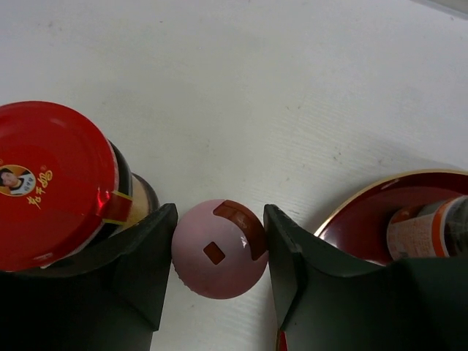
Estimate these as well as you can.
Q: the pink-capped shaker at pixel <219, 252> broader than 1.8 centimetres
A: yes
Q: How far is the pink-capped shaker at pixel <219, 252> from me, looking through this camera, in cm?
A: 12.2
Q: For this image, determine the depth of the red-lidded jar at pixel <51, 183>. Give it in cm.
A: 10.6
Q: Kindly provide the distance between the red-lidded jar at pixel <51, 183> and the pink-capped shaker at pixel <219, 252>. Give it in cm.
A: 7.1
